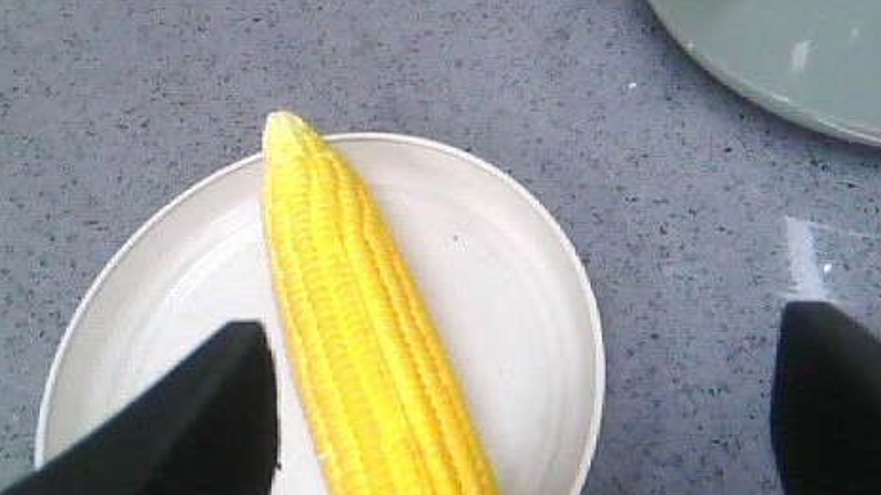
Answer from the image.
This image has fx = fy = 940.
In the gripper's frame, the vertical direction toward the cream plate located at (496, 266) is down.
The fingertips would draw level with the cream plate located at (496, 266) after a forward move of 22 cm.
